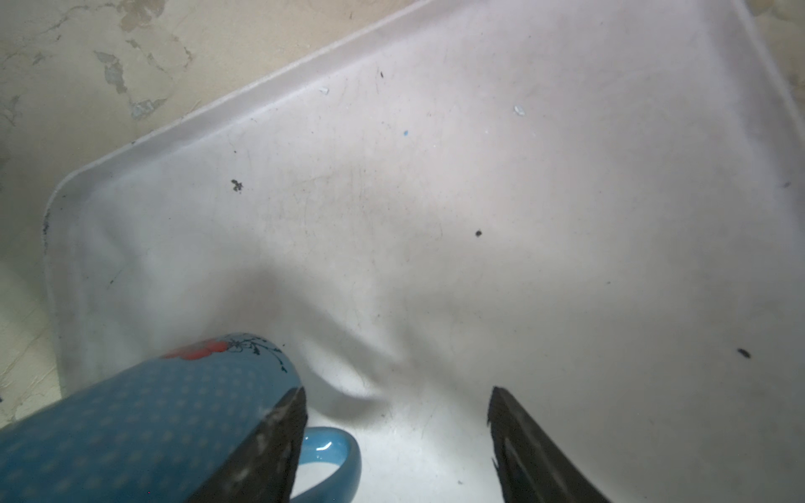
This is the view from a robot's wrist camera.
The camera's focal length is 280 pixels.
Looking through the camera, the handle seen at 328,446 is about 140 mm away.
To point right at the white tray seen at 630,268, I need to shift 107 mm to the right and 22 mm up.
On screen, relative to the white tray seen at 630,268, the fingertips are lower.
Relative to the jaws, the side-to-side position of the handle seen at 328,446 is 33 mm to the left.
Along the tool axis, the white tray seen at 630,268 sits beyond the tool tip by 48 mm.
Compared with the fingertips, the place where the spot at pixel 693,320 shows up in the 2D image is higher.
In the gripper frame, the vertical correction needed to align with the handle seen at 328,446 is 58 mm down.
